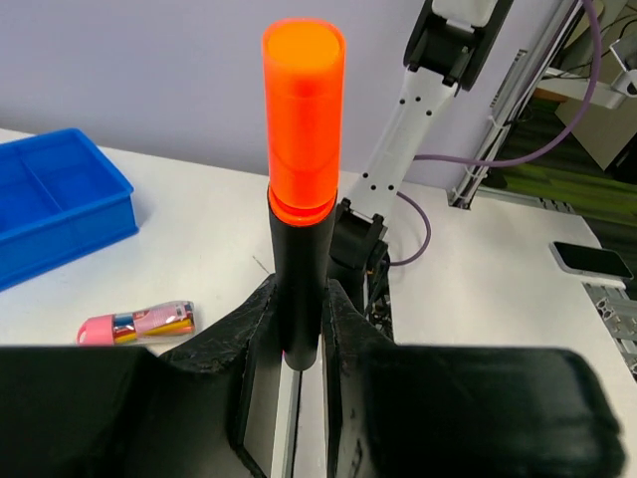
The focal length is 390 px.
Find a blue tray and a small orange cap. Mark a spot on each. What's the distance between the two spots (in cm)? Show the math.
Blue tray: at (65, 196), depth ≈ 63.5 cm
Small orange cap: at (304, 50), depth ≈ 6.9 cm
Offset in the image plane ≈ 41.5 cm
Depth offset = 63.5 − 6.9 = 56.6 cm
Straight-line distance = √(offset in the image plane² + depth offset²) = √(41.5² + 56.6²) = 70.2 cm
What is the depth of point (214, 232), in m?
0.642
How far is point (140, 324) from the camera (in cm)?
46.4
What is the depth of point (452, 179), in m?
0.814
